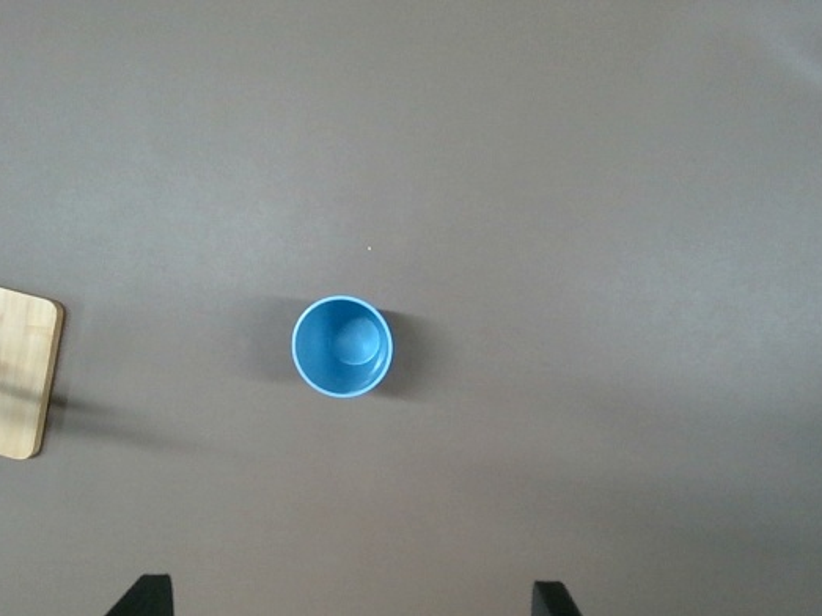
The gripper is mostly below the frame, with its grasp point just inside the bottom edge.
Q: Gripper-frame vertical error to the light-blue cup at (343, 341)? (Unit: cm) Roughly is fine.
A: Up by 7 centimeters.
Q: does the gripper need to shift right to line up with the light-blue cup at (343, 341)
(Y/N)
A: N.
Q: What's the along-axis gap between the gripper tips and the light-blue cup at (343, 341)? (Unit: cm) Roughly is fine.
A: 42 centimeters.
